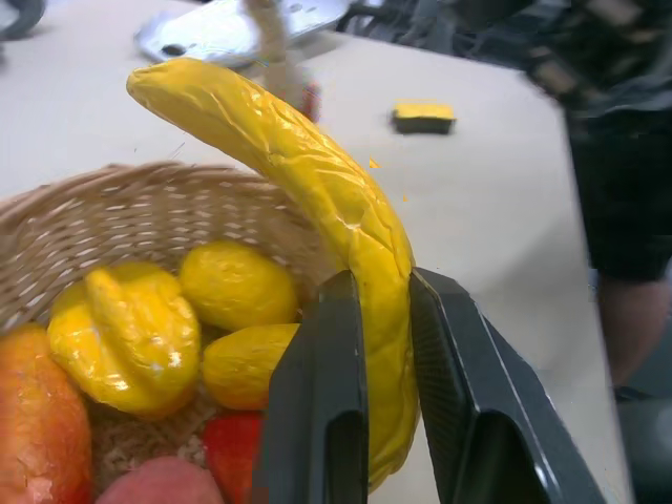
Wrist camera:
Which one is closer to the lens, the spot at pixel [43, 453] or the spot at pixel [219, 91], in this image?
The spot at pixel [219, 91].
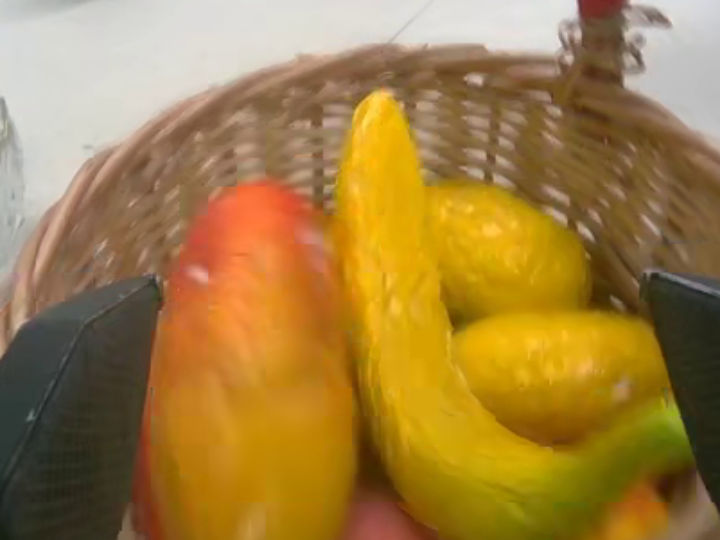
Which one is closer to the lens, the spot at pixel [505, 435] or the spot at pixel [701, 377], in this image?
The spot at pixel [701, 377].
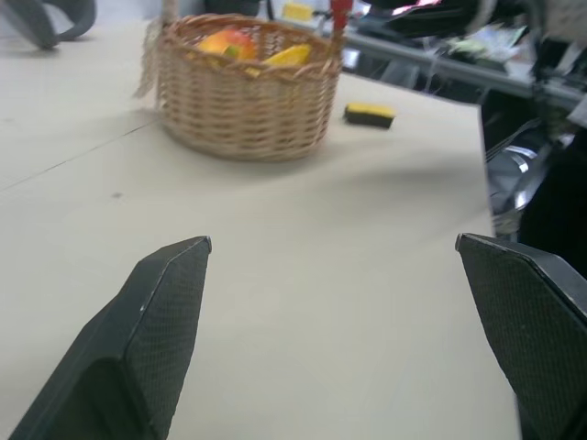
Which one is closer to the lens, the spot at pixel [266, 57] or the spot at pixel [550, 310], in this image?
The spot at pixel [550, 310].
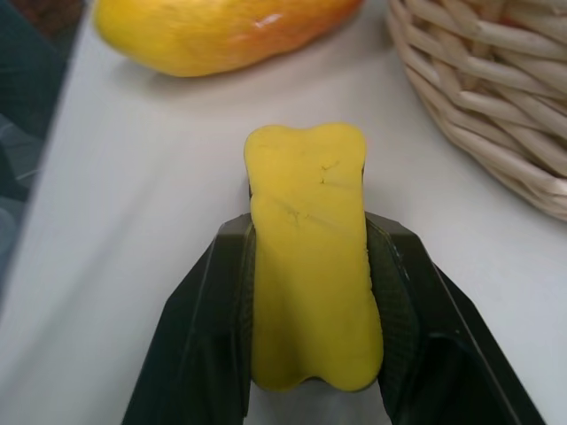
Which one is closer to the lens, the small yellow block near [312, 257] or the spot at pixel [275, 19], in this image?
The small yellow block near [312, 257].
